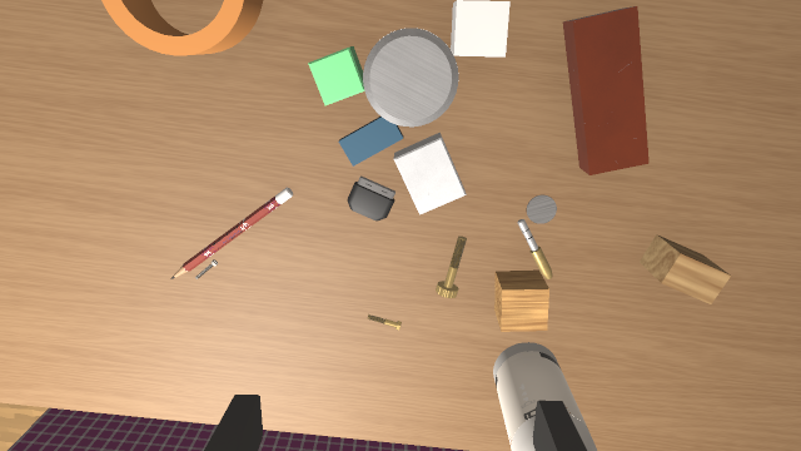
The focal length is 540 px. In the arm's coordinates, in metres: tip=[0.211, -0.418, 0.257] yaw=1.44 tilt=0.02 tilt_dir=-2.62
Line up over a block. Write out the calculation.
Block: at (429, 173)
Where the gripper would land: (406, 175)
Offset right in the image ≈ 0.018 m
Offset up in the image ≈ 0.002 m
Image right, in the arm's axes = (cos(yaw), sin(yaw)) = (cos(1.44), sin(1.44)) = (0.130, 0.991)
Image up, in the arm's axes = (-sin(yaw), cos(yaw)) = (-0.991, 0.130)
Move = offset right · image right + offset up · image up = 0.018 · (0.130, 0.991) + 0.002 · (-0.991, 0.130) = (0.000, 0.018) m
Target = tip + move = (0.211, -0.418) + (0.000, 0.018) = (0.211, -0.400) m
Length of the move = √(0.000² + 0.018²) = 0.018 m
Lined up to begin with (within 0.02 m)? 0.018 < 0.02, so yes
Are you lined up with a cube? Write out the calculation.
Cube: at (479, 28)
Where the gripper would land: (406, 175)
Offset right in the image ≈ 0.048 m
Offset up in the image ≈ 0.109 m
Image right, in the arm's axes = (cos(yaw), sin(yaw)) = (cos(1.44), sin(1.44)) = (0.130, 0.991)
Image up, in the arm's axes = (-sin(yaw), cos(yaw)) = (-0.991, 0.130)
Move = offset right · image right + offset up · image up = 0.048 · (0.130, 0.991) + 0.109 · (-0.991, 0.130) = (-0.102, 0.062) m
Target = tip + move = (0.211, -0.418) + (-0.102, 0.062) = (0.109, -0.356) m
Length of the move = √((-0.102)² + 0.062²) = 0.119 m
Lined up (within 0.02 m)? 0.119 ≥ 0.02, so no
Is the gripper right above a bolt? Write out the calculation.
Bolt: at (448, 285)
Where the gripper would land: (406, 175)
Offset right in the image ≈ 0.038 m
Offset up in the image ≈ -0.099 m
Image right, in the arm's axes = (cos(yaw), sin(yaw)) = (cos(1.44), sin(1.44)) = (0.130, 0.991)
Image up, in the arm's axes = (-sin(yaw), cos(yaw)) = (-0.991, 0.130)
Move = offset right · image right + offset up · image up = 0.038 · (0.130, 0.991) + (-0.099) · (-0.991, 0.130) = (0.103, 0.025) m
Target = tip + move = (0.211, -0.418) + (0.103, 0.025) = (0.314, -0.393) m
Length of the move = √(0.103² + 0.025²) = 0.106 m
Lined up (within 0.02 m)? 0.106 ≥ 0.02, so no
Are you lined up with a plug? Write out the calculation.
Plug: at (371, 199)
Where the gripper would land: (406, 175)
Offset right in the image ≈ -0.029 m
Offset up in the image ≈ -0.025 m
Image right, in the arm's axes = (cos(yaw), sin(yaw)) = (cos(1.44), sin(1.44)) = (0.130, 0.991)
Image up, in the arm's axes = (-sin(yaw), cos(yaw)) = (-0.991, 0.130)
Move = offset right · image right + offset up · image up = -0.029 · (0.130, 0.991) + (-0.025) · (-0.991, 0.130) = (0.021, -0.032) m
Target = tip + move = (0.211, -0.418) + (0.021, -0.032) = (0.232, -0.450) m
Length of the move = √(0.021² + (-0.032)²) = 0.038 m
Lined up (within 0.02 m)? 0.038 ≥ 0.02, so no
